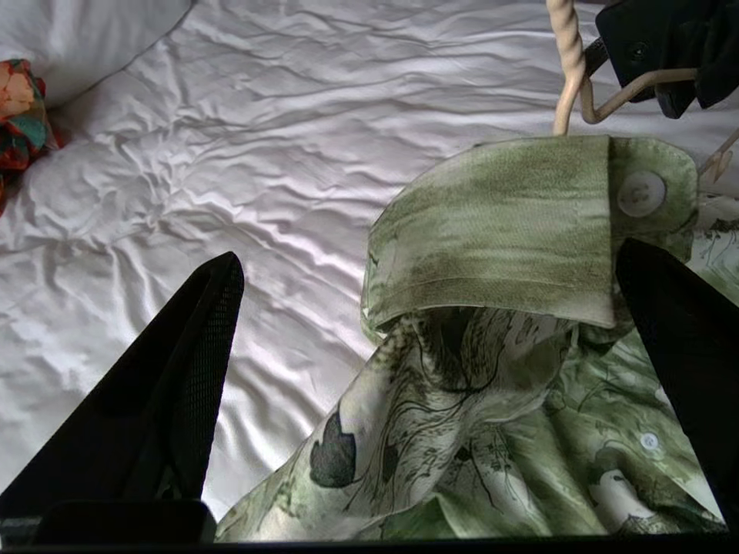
camera to pixel (230, 492) distance pls
A rough figure will do. Write numbers in words.
Forty-three centimetres.
Depth reading at pixel (166, 211)? A rough figure will do. Write numbers in words.
Sixty-four centimetres.
Range to pixel (591, 425)? A rough figure will do. Write numbers in words.
Thirty-nine centimetres.
Between pixel (553, 495) and pixel (88, 63), which is at greater depth?
Pixel (88, 63).
Camera-wise, pixel (519, 522) or pixel (469, 22), which is closer?
Pixel (519, 522).
